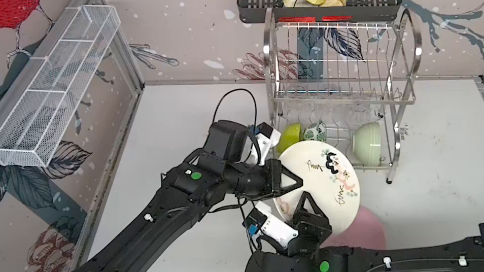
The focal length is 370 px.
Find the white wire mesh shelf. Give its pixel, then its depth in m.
(38, 111), 0.748 m
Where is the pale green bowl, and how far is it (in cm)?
(367, 141), 90.5 cm
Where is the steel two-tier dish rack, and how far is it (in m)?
(349, 85), 1.055 m
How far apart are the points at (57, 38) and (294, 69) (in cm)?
68.1
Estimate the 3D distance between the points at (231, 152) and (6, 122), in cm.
42.1
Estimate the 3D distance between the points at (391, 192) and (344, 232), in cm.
29.3
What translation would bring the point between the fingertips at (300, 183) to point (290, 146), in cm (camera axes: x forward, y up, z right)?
-0.1, 7.5, -2.0
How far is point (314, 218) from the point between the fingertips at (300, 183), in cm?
10.8
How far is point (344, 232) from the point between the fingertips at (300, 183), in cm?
12.9
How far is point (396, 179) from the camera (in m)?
0.996
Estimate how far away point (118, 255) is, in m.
0.454
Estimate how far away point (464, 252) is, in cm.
45.5
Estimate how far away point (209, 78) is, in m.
1.264
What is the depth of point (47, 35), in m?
0.838
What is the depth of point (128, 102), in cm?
124.5
